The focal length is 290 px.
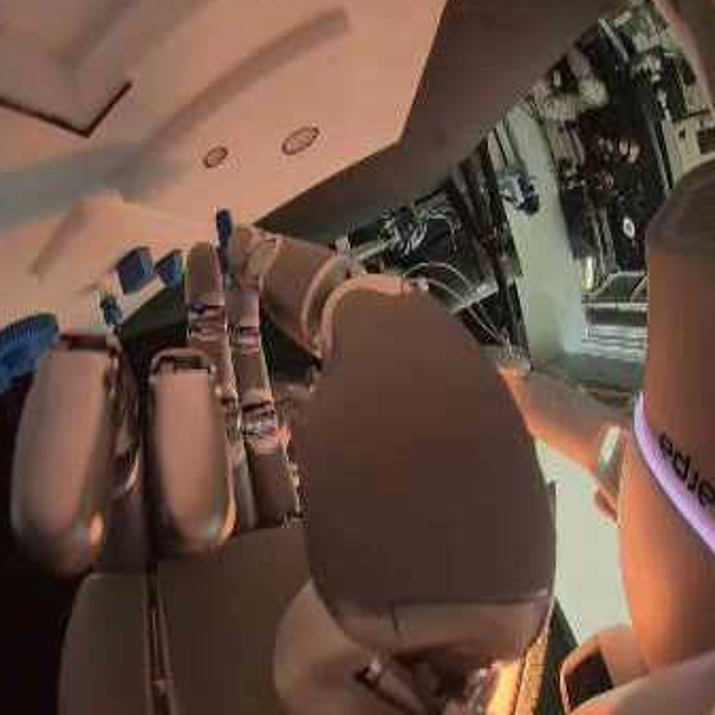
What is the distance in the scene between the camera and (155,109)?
66mm

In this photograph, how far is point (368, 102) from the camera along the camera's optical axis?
144 millimetres

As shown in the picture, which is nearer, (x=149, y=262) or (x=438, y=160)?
(x=149, y=262)

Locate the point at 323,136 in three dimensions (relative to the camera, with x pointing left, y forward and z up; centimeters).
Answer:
(1.7, 15.4, 10.8)

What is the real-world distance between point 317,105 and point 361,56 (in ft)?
0.097

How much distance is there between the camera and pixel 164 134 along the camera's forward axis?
3.12 inches

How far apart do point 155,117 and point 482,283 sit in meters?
1.530

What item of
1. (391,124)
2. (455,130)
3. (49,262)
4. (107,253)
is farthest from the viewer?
(455,130)

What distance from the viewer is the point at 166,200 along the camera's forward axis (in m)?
0.114

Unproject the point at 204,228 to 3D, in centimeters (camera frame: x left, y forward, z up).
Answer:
(10.7, 17.7, 7.6)

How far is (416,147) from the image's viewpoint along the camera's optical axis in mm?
277

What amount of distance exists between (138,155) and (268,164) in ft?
0.268

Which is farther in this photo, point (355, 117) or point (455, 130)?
point (455, 130)

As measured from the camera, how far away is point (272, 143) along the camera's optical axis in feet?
0.421

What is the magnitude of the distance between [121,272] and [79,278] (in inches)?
1.18

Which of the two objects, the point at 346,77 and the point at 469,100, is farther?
the point at 469,100

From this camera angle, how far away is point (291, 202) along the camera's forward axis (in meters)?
0.252

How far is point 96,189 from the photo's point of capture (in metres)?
0.075

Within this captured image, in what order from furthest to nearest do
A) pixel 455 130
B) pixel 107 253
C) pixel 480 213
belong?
pixel 480 213, pixel 455 130, pixel 107 253

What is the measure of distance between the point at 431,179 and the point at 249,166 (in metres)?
0.416

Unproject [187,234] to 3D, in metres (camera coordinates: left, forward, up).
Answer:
(0.114, 0.165, 0.069)

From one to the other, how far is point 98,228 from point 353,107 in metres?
0.147

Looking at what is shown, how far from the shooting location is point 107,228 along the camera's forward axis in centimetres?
9.9
